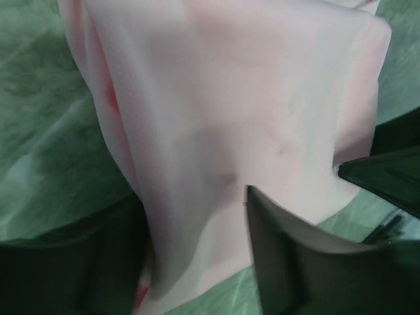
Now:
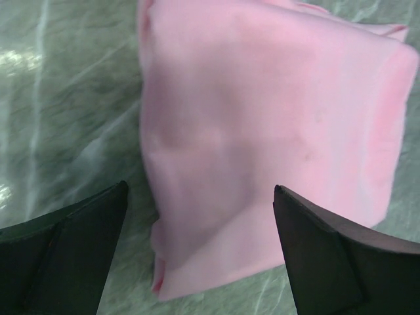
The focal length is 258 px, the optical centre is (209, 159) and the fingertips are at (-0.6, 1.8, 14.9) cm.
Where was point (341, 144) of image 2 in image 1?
[315, 133]
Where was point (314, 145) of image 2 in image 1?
[288, 139]
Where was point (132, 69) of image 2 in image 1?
[62, 64]
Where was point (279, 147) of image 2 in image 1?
[251, 144]
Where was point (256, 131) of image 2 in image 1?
[225, 127]
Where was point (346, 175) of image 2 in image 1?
[320, 165]
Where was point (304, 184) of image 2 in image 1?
[278, 180]
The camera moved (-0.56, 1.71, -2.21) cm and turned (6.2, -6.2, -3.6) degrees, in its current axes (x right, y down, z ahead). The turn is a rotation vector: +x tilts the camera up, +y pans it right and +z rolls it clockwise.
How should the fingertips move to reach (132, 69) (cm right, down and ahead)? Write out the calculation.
Match in image 1: (62, 64)
Lens distortion: small
Without the rotation = (62, 64) rotated by (-6.2, 6.2, 3.6) degrees = (106, 91)
Disparity in x = 106 − 132 = -26 px
Pixels from centre = 106 − 209 = -103 px
Depth = (focal length × move right − pixels from centre × move ahead) / disparity = (258 × (-0.56) − (-103) × (-2.21)) / (-26) = (-144.48 − 227.63) / (-26) = -372.11 / (-26) = 14.3 cm
Right of the camera = (x − centre x) × depth / focal length = (132 − 209) × 14.3 / 258 = -4.3 cm
Down from the camera = (y − centre y) × depth / focal length = (69 − 159) × 14.3 / 258 = -5.0 cm
From the fingertips = (right, down, depth) − fingertips = (-4.3, -5.0, 14.3) − (-0.6, 1.8, 14.9) = (-3.7, -6.8, -0.6) cm
Would the fingertips close on that exact spot? no
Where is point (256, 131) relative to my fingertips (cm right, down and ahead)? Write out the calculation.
Match in image 1: (225, 127)
Lens distortion: small
Without the rotation = (225, 127) rotated by (-6.2, 6.2, 3.6) degrees = (254, 157)
Disparity in y = 157 − 131 = 26 px
Pixels from centre = 157 − 159 = -2 px
Depth = (focal length × move down − pixels from centre × move ahead) / disparity = (258 × 1.71 − (-2) × (-2.21)) / 26 = (441.18 − 4.42) / 26 = 436.76 / 26 = 16.8 cm
Right of the camera = (x − centre x) × depth / focal length = (256 − 209) × 16.8 / 258 = 3.1 cm
Down from the camera = (y − centre y) × depth / focal length = (131 − 159) × 16.8 / 258 = -1.8 cm
From the fingertips = (right, down, depth) − fingertips = (3.1, -1.8, 16.8) − (-0.6, 1.8, 14.9) = (3.7, -3.6, 1.9) cm
Would the fingertips close on that exact spot? no
